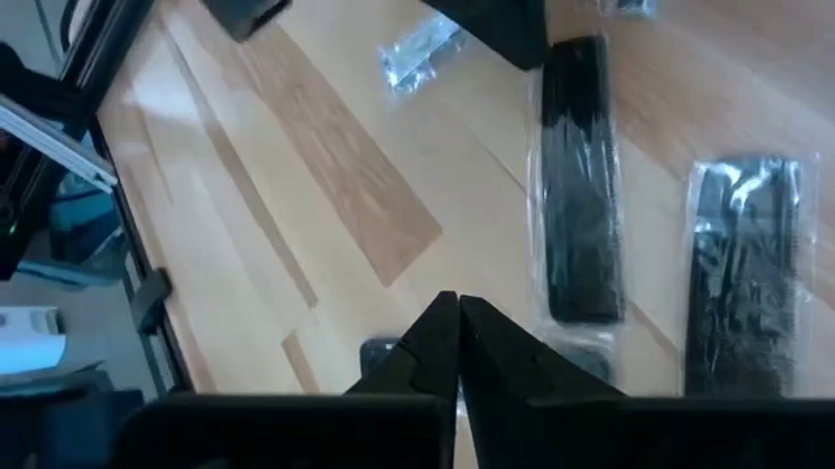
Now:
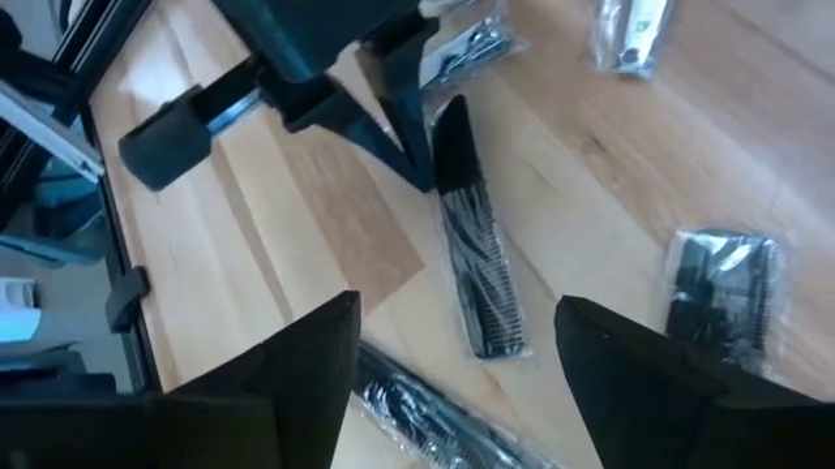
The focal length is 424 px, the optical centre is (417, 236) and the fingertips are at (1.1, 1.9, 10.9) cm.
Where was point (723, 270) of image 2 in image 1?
[744, 195]
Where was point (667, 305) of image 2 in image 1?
[691, 236]
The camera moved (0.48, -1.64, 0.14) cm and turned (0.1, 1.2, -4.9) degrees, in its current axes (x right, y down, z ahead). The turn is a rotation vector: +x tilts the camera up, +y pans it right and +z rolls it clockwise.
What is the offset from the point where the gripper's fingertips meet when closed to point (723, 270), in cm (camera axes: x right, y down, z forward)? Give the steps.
Same point in image 1: (744, 195)
Lens distortion: small
With the camera's turn undone = (744, 195) rotated by (-0.1, -1.2, 4.9) degrees = (732, 224)
Parallax in y = 224 - 270 = -46 px
Pixels from centre = 224 - 236 = -12 px
Depth = (focal length * move down - pixels from centre * move ahead) / parallax = (424 * (-1.64) - (-12) * 0.14) / (-46) = (-695.36 - (-1.68)) / (-46) = -693.68 / (-46) = 15.1 cm
Right of the camera = (x - centre x) * depth / focal length = (723 - 417) * 15.1 / 424 = 10.9 cm
Down from the camera = (y - centre y) * depth / focal length = (270 - 236) * 15.1 / 424 = 1.2 cm
From the fingertips = (right, down, depth) - fingertips = (10.9, 1.2, 15.1) - (1.1, 1.9, 10.9) = (9.8, -0.7, 4.2) cm
Between the fingers? no
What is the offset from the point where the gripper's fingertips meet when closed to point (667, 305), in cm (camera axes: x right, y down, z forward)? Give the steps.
Same point in image 1: (691, 236)
Lens distortion: small
With the camera's turn undone = (691, 236) rotated by (-0.1, -1.2, 4.9) degrees = (678, 259)
Parallax in y = 259 - 305 = -46 px
Pixels from centre = 259 - 236 = 23 px
Depth = (focal length * move down - pixels from centre * move ahead) / parallax = (424 * (-1.64) - 23 * 0.14) / (-46) = (-695.36 - 3.22) / (-46) = -698.58 / (-46) = 15.2 cm
Right of the camera = (x - centre x) * depth / focal length = (667 - 417) * 15.2 / 424 = 9.0 cm
Down from the camera = (y - centre y) * depth / focal length = (305 - 236) * 15.2 / 424 = 2.5 cm
From the fingertips = (right, down, depth) - fingertips = (9.0, 2.5, 15.2) - (1.1, 1.9, 10.9) = (7.9, 0.6, 4.3) cm
Between the fingers? no
